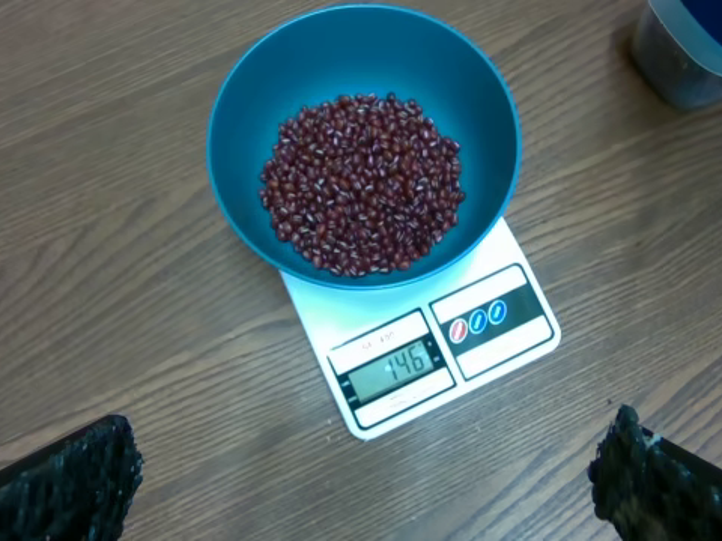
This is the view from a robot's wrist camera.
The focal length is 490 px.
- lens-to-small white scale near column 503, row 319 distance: 32.0 cm
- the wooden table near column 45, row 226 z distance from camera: 36.6 cm
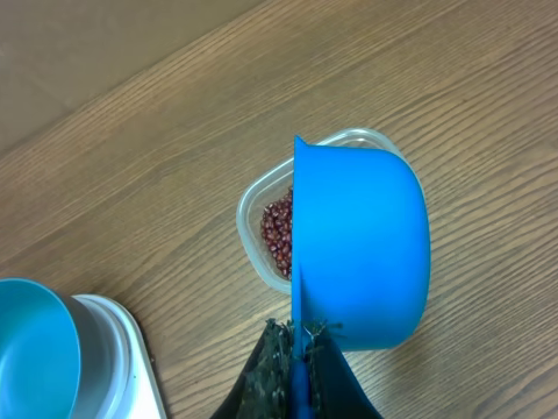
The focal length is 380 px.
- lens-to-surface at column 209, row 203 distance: 44.2 cm
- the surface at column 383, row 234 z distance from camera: 10.5 cm
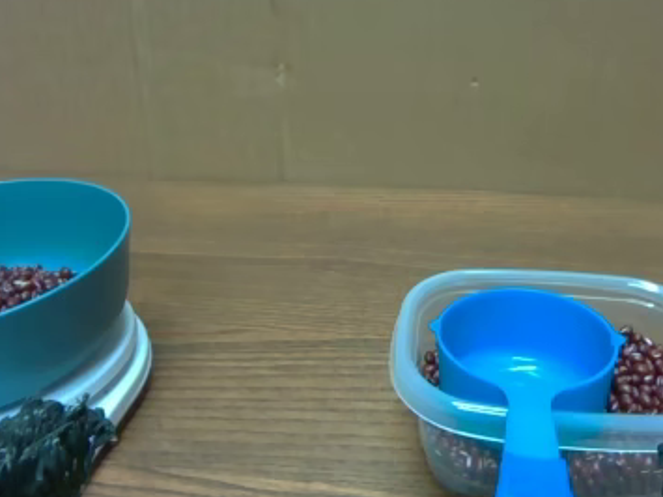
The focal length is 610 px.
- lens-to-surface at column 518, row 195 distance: 60.9 cm
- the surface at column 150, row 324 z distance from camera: 44.4 cm
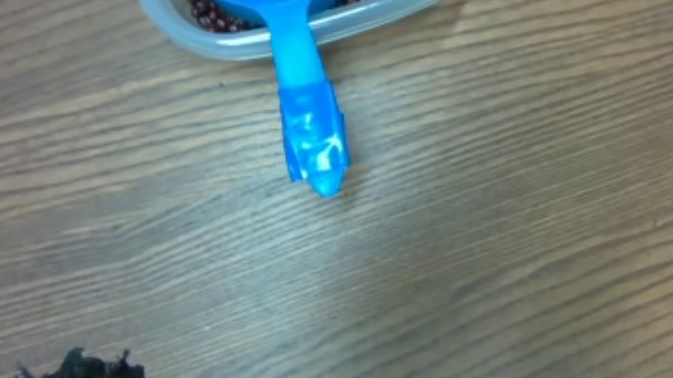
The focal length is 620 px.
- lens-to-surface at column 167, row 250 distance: 35.7 cm
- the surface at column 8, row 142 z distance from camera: 36.1 cm
